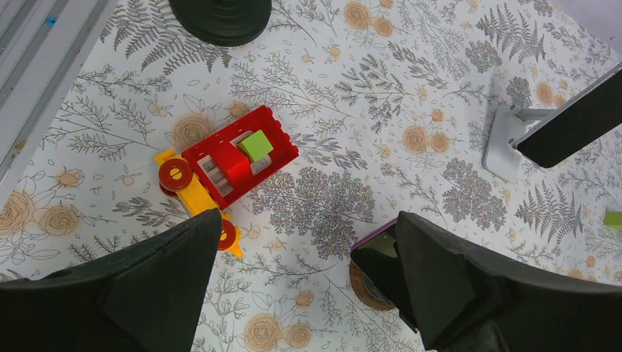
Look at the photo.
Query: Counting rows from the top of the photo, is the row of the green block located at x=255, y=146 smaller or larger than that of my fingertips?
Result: smaller
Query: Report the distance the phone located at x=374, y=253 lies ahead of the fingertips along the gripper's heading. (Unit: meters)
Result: 0.057m
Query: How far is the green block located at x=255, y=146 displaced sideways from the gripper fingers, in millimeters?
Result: 56mm left
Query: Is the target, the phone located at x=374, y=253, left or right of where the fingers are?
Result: right
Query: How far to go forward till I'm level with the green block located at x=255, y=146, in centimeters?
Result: 14.9cm
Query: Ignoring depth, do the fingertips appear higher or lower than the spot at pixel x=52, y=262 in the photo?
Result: higher
